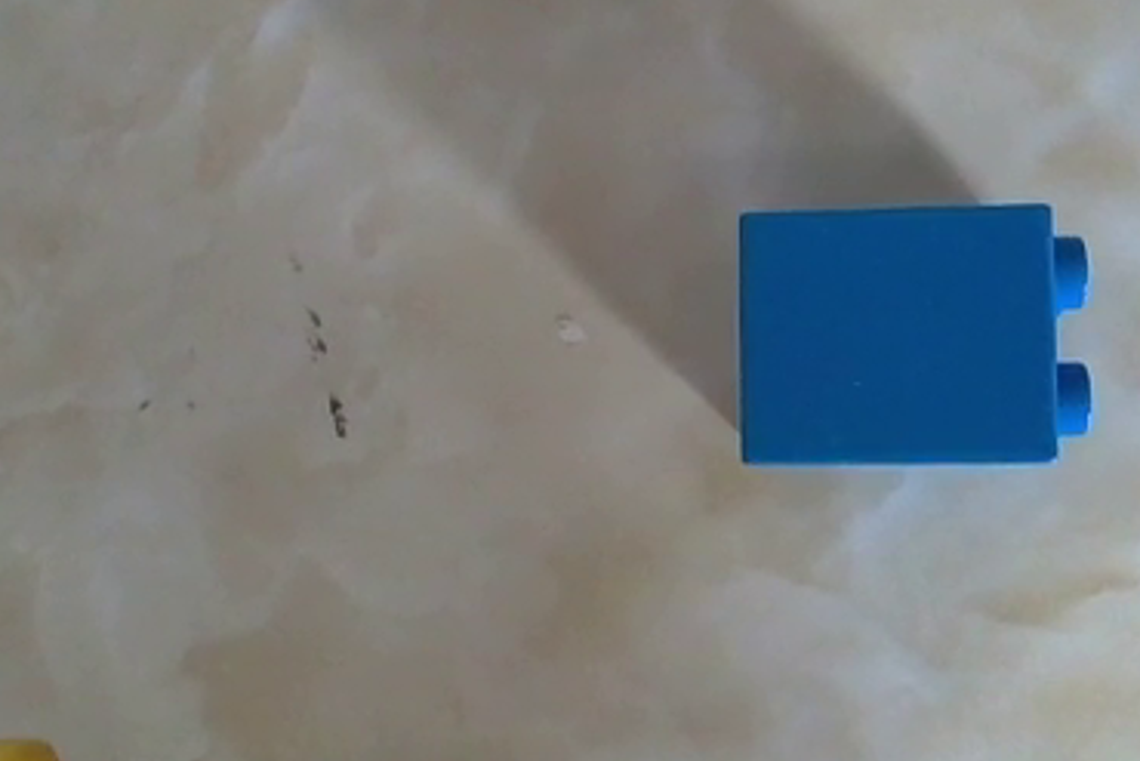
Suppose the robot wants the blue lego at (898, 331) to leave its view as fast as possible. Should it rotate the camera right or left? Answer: left
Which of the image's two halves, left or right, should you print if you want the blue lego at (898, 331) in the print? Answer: right
